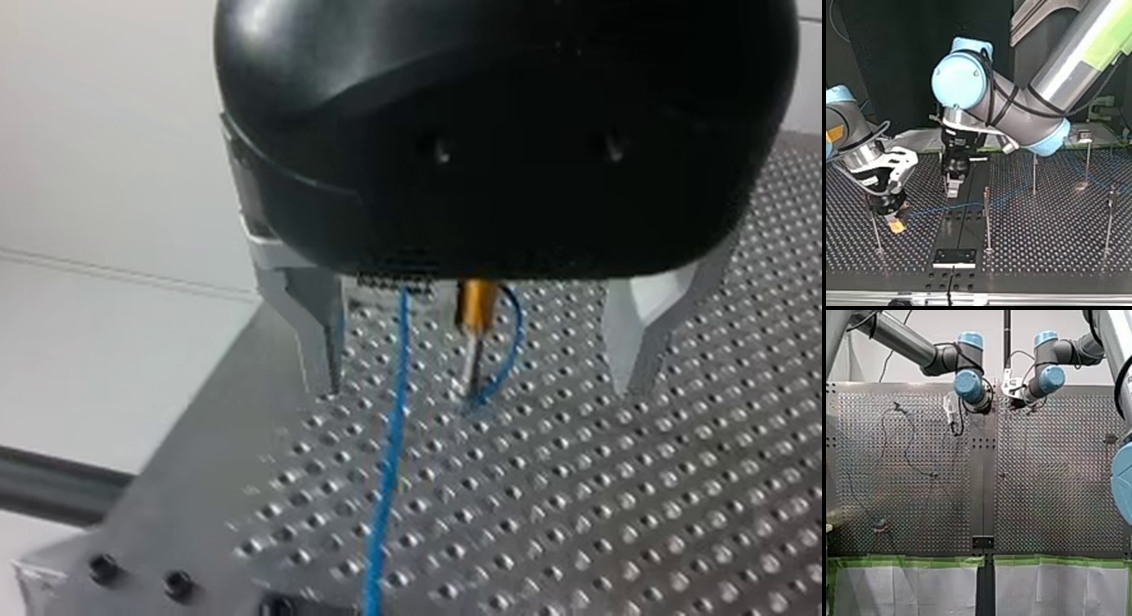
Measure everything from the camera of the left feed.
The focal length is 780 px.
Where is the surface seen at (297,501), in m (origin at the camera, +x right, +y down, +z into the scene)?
(-0.050, 0.084, 0.337)

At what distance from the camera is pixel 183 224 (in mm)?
1589

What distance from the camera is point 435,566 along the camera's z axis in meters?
0.31

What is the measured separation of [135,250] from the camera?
5.413ft

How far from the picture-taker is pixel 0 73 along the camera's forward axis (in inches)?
58.32

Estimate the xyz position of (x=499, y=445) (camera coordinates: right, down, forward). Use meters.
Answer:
(0.044, 0.068, 0.381)

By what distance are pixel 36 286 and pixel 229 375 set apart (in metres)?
1.42

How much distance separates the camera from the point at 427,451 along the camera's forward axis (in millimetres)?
369

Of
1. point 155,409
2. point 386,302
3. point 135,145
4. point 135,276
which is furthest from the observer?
point 135,276

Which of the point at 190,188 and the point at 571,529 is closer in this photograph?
the point at 571,529

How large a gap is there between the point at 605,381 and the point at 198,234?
51.02 inches

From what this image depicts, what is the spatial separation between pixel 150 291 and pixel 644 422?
4.726ft

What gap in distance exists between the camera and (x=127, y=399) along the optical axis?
1391 mm

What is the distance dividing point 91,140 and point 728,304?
1342mm

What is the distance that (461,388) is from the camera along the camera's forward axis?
406mm

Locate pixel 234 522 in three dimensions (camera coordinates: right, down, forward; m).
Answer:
(-0.073, 0.089, 0.322)

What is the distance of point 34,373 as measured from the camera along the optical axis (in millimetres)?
1422

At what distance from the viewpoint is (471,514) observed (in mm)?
338

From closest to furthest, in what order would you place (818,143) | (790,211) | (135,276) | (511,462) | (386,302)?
(511,462), (386,302), (790,211), (818,143), (135,276)

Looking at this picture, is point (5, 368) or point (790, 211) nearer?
point (790, 211)

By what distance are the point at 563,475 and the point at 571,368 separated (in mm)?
87

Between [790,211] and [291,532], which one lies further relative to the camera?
[790,211]

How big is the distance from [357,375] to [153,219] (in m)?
1.30
